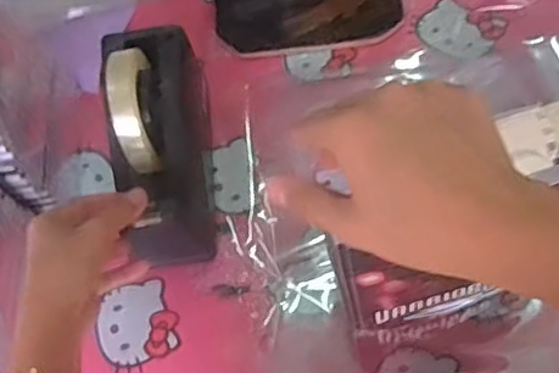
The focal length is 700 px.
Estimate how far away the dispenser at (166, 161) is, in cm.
62.6
